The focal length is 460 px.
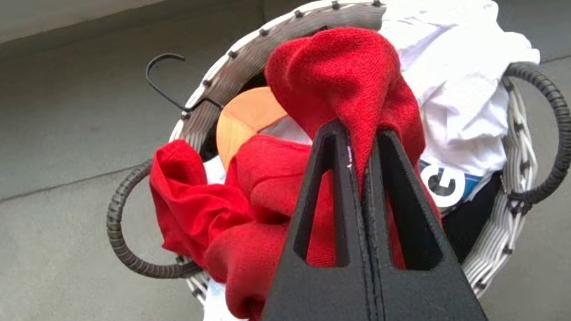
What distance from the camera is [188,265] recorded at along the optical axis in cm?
47.6

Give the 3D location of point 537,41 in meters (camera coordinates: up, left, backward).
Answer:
(0.205, -0.432, -0.751)

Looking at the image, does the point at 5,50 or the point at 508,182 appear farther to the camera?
the point at 5,50

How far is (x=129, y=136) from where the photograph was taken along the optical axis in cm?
82.2

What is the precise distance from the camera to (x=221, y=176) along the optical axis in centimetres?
47.4

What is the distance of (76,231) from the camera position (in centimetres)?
83.4

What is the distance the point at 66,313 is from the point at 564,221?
2.897 feet

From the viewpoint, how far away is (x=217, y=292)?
479 mm

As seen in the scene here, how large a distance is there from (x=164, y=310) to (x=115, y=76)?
1.382 feet

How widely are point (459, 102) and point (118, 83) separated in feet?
2.030

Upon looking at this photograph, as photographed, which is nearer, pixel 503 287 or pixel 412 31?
pixel 412 31

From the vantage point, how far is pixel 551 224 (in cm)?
75.0

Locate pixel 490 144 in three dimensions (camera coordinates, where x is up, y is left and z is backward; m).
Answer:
(0.015, -0.196, -0.427)

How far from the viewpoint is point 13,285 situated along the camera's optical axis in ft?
2.770

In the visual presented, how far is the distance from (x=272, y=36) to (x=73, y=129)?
20.42 inches

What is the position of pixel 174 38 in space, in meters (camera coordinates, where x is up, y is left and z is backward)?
(0.216, 0.196, -0.810)

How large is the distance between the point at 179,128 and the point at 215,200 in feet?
0.301

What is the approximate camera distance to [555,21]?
0.749 metres

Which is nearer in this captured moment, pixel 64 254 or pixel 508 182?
pixel 508 182

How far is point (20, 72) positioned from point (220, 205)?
613 millimetres

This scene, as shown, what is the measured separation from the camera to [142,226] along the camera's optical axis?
821mm
